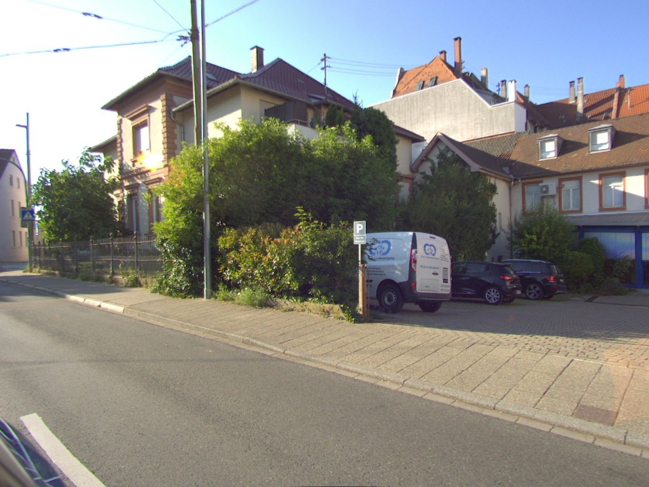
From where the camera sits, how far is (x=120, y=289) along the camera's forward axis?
44.0 feet

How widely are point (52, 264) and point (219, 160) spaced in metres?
14.5

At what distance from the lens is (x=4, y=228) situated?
4750 centimetres

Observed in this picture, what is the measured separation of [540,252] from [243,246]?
56.6 feet

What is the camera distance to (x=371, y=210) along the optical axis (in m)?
12.8

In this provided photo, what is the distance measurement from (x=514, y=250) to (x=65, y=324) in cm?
2524

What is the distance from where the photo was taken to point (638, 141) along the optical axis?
22.6 meters

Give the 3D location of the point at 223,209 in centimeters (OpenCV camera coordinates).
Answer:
(-257, -86, 1045)

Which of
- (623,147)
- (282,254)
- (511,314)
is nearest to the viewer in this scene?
(282,254)

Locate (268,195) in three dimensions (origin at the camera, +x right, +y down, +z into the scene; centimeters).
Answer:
(-151, -127, 1106)

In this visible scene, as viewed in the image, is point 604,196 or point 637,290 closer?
point 637,290

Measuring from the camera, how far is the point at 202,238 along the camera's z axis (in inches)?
401

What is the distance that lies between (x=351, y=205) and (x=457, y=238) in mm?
8465

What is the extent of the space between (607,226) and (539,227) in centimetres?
343

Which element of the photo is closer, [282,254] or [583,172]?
[282,254]

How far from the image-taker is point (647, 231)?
1845cm

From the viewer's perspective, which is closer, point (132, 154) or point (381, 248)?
point (381, 248)

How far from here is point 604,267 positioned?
779 inches

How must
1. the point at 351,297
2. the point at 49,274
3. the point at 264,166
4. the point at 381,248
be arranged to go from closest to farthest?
the point at 351,297, the point at 381,248, the point at 264,166, the point at 49,274

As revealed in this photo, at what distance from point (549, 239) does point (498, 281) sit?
938 centimetres

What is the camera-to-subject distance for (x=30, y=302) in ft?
40.1

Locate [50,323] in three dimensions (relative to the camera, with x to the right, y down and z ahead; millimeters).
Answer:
(-5609, 1583, 8523)

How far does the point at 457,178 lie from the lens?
749 inches
